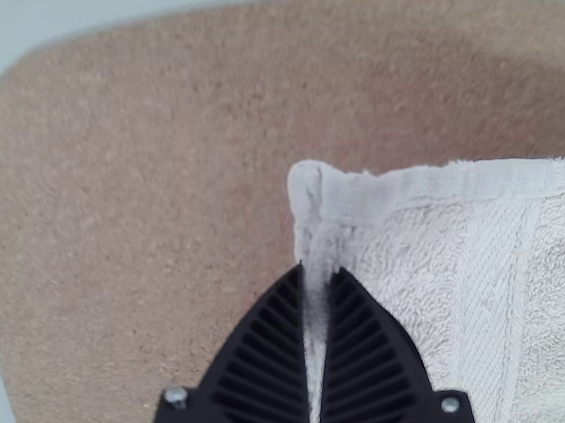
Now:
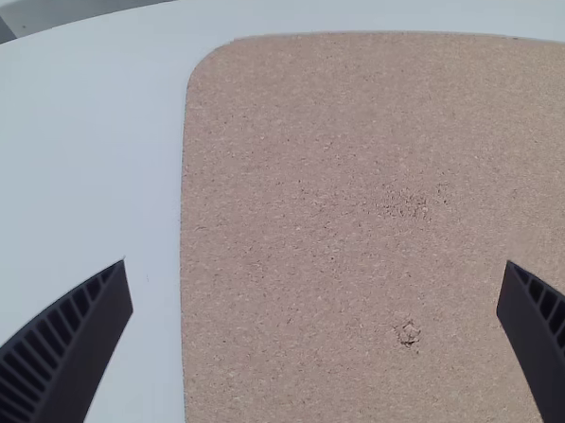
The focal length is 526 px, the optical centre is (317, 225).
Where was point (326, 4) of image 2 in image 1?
out of view
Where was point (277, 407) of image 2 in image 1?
out of view
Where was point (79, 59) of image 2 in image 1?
out of view
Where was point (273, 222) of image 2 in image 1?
[108, 394]
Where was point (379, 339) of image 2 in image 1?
out of view
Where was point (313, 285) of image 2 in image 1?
out of view
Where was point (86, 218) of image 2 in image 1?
out of view
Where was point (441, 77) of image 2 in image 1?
[379, 101]
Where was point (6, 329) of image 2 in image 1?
out of view
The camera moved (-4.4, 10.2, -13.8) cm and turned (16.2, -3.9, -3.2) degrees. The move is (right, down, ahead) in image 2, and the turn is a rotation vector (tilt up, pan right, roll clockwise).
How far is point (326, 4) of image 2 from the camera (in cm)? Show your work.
Same point in image 1: out of view, so can't triangulate
Depth by eye ≈ 32.6 cm
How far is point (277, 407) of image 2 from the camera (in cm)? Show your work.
Same point in image 1: out of view, so can't triangulate
Depth by eye ≈ 25.8 cm
